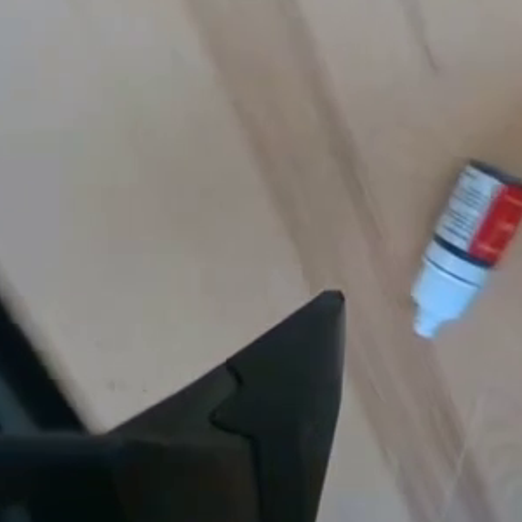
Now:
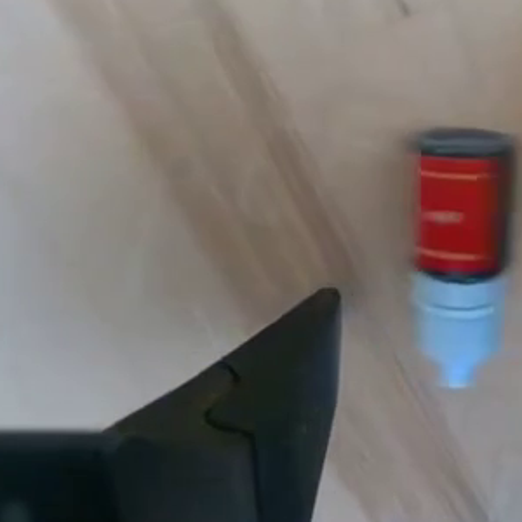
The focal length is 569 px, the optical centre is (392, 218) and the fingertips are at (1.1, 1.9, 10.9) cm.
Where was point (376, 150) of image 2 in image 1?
[414, 168]
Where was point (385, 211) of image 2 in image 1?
[412, 208]
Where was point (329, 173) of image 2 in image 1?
[376, 181]
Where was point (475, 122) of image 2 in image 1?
[482, 156]
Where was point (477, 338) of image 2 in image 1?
[467, 298]
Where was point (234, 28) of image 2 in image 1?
[321, 78]
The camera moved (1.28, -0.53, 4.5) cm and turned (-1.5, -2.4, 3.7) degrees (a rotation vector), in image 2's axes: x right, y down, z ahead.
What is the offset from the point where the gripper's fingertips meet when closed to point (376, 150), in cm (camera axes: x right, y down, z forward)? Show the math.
In image 1: (414, 168)
Lens distortion: small
With the camera's turn undone = (414, 168) rotated by (1.5, 2.4, -3.7) degrees = (434, 151)
Disparity in x = 434 - 376 = 58 px
Pixels from centre = 434 - 392 = 42 px
Depth = (focal length * move right - pixels from centre * move ahead) / disparity = (569 * 1.28 - 42 * 4.5) / 58 = (728.32 - 189) / 58 = 539.32 / 58 = 9.3 cm
Right of the camera = (x - centre x) * depth / focal length = (376 - 392) * 9.3 / 569 = -0.3 cm
Down from the camera = (y - centre y) * depth / focal length = (150 - 218) * 9.3 / 569 = -1.1 cm
From the fingertips = (right, down, depth) - fingertips = (-0.3, -1.1, 9.3) - (1.1, 1.9, 10.9) = (-1.4, -3.0, -1.6) cm
Between the fingers? no
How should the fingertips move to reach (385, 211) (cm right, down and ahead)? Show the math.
In image 1: (412, 208)
Lens distortion: small
With the camera's turn undone = (412, 208) rotated by (1.5, 2.4, -3.7) degrees = (435, 191)
Disparity in x = 435 - 385 = 50 px
Pixels from centre = 435 - 392 = 43 px
Depth = (focal length * move right - pixels from centre * move ahead) / disparity = (569 * 1.28 - 43 * 4.5) / 50 = (728.32 - 193.5) / 50 = 534.82 / 50 = 10.7 cm
Right of the camera = (x - centre x) * depth / focal length = (385 - 392) * 10.7 / 569 = -0.1 cm
Down from the camera = (y - centre y) * depth / focal length = (211 - 218) * 10.7 / 569 = -0.1 cm
From the fingertips = (right, down, depth) - fingertips = (-0.1, -0.1, 10.7) - (1.1, 1.9, 10.9) = (-1.2, -2.0, -0.2) cm
Between the fingers? no
